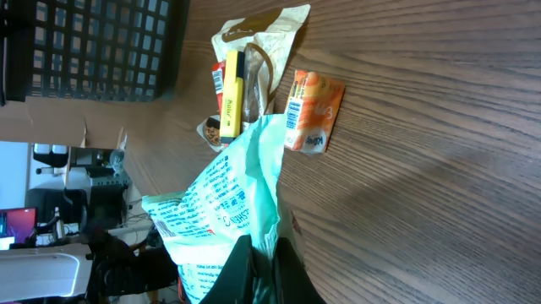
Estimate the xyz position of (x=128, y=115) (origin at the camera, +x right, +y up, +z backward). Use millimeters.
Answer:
(-457, 116, -896)

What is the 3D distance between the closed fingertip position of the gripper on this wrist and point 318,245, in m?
0.215

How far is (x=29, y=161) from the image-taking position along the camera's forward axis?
3.528 meters

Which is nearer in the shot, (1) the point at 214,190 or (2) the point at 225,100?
(1) the point at 214,190

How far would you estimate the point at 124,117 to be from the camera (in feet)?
2.970

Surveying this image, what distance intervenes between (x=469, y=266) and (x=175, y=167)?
525 mm

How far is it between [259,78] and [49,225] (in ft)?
9.230

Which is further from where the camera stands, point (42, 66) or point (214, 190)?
point (42, 66)

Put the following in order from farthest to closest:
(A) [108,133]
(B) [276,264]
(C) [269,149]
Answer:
(A) [108,133] → (C) [269,149] → (B) [276,264]

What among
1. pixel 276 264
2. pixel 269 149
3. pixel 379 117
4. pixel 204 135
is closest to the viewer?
pixel 276 264

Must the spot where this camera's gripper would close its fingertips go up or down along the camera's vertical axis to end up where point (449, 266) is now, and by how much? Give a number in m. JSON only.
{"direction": "down", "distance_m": 0.051}

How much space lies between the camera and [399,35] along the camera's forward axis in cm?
23.9

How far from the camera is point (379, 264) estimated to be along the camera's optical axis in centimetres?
24.2

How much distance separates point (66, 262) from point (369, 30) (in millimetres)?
472

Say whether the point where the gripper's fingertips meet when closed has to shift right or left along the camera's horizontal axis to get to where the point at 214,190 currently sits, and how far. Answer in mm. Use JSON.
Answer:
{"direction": "left", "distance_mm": 22}

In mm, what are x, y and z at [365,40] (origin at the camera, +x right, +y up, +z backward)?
(94, 107, -263)

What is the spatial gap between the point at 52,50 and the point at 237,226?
0.517 meters

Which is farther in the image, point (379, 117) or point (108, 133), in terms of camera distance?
point (108, 133)

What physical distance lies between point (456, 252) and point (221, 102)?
0.959 feet

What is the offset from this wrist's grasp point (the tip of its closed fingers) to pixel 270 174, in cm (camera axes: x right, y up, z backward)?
(0.1, 2.7, 0.0)

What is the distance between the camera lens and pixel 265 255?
84mm

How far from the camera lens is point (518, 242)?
0.174 metres

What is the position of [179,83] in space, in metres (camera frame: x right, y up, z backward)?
(-0.192, 0.147, -0.594)

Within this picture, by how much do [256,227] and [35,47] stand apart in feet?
1.747

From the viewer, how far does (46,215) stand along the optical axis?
290.9cm

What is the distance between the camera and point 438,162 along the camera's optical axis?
211mm

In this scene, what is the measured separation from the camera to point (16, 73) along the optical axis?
16.69 inches
